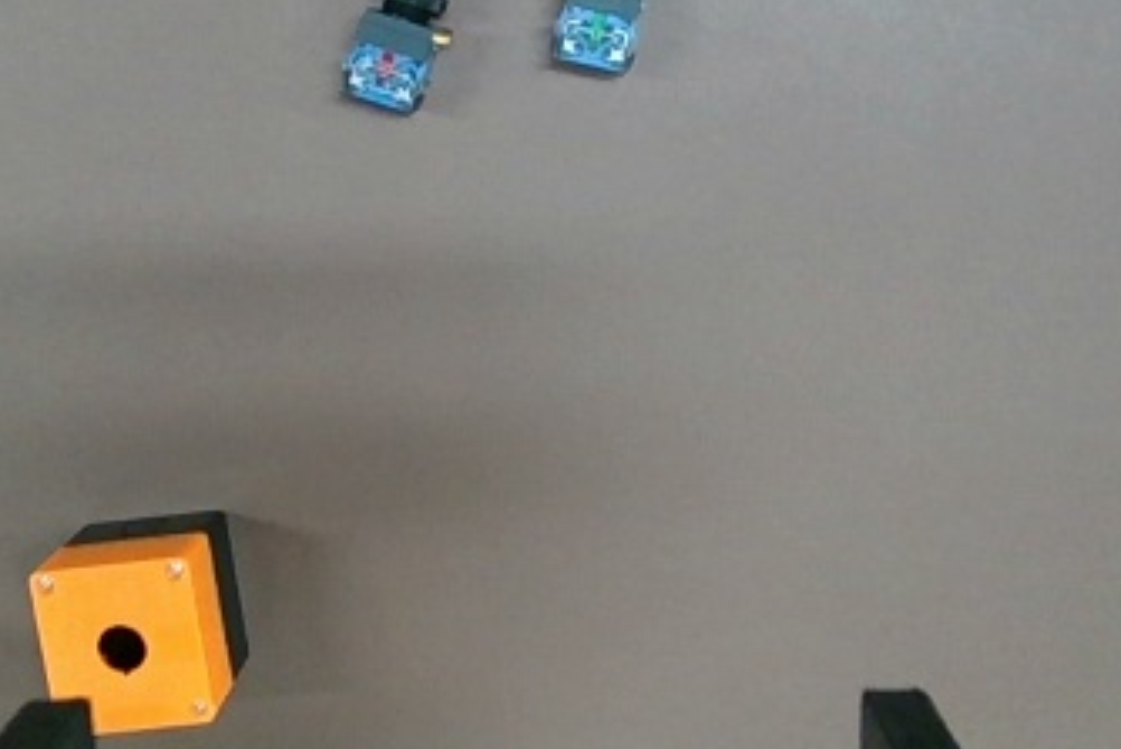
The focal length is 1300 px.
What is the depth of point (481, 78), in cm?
59.5
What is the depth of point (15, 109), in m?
0.599
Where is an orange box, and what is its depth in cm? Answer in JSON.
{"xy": [135, 599], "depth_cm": 56.8}
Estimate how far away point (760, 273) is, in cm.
60.6
